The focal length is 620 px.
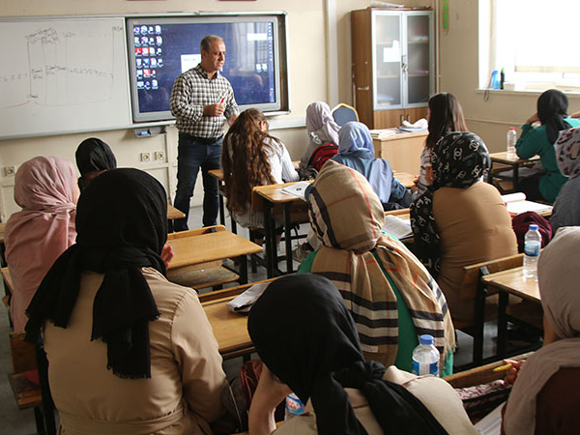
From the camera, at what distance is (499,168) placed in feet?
18.9

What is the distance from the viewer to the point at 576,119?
18.6ft

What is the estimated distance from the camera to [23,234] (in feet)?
9.57

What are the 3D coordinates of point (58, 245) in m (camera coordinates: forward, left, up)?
(2.92, 1.09, -0.13)

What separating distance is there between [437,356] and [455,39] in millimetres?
6617

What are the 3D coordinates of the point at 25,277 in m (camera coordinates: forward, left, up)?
(2.88, 1.23, -0.28)

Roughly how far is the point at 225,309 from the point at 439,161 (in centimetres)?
117

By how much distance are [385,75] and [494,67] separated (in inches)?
51.8

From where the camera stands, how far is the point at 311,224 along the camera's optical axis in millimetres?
2151

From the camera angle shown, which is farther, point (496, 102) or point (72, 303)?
point (496, 102)

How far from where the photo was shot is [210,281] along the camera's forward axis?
3384mm

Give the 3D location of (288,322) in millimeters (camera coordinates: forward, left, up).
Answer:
(1225, 3, -206)

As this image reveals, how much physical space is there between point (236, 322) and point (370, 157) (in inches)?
88.4

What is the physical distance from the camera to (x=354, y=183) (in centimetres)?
199

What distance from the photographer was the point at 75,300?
1645 mm

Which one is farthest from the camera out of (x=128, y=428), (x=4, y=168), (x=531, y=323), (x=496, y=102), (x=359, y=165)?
(x=496, y=102)

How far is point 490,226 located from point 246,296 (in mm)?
1163

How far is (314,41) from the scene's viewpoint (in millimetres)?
7672

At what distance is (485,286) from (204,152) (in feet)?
11.6

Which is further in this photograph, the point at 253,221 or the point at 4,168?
the point at 4,168

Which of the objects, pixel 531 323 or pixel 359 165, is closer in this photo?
pixel 531 323

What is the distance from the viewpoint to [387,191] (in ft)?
13.9

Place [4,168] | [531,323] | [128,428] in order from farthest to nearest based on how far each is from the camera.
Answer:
[4,168]
[531,323]
[128,428]
